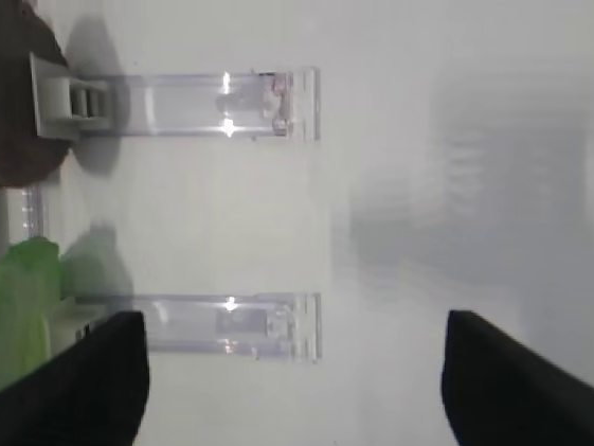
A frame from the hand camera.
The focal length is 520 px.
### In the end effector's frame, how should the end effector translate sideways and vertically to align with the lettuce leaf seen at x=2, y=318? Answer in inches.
5.3 inches to the left, 2.2 inches down

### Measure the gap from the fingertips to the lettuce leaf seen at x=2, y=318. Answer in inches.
7.1 inches

